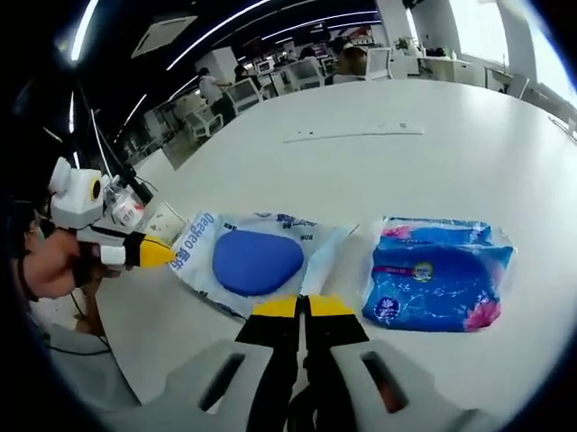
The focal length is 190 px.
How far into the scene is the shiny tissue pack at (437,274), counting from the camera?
4.5 in
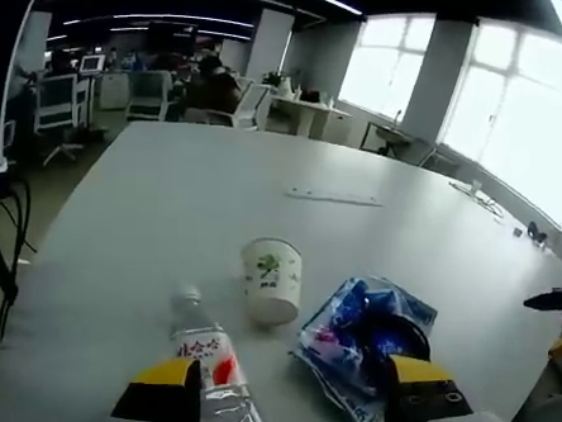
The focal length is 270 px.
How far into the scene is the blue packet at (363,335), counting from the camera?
9.7 in
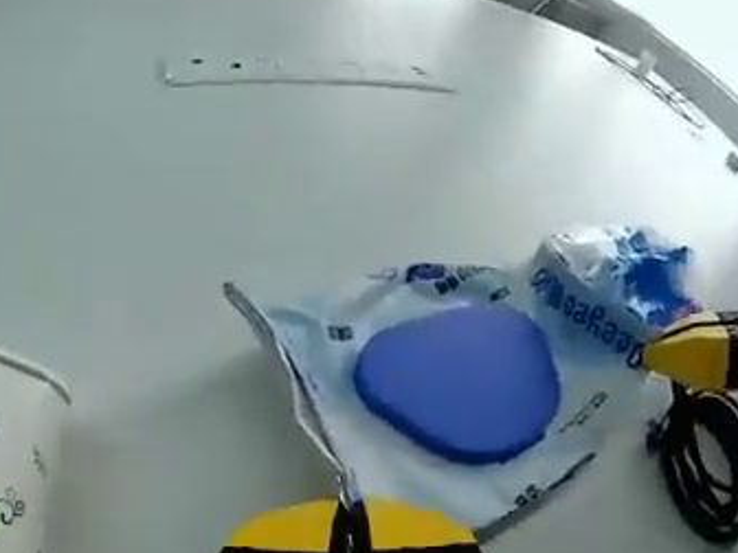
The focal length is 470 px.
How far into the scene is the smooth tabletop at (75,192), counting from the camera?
8.2 in
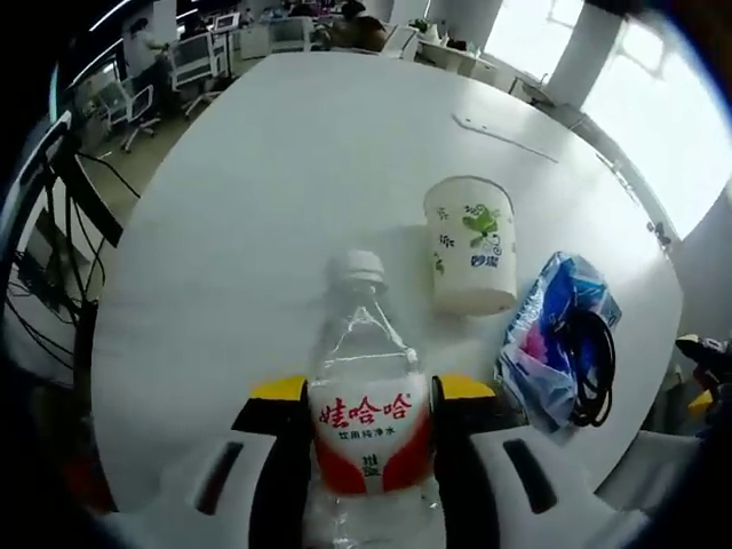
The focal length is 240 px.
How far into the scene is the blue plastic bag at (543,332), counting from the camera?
5.5 in
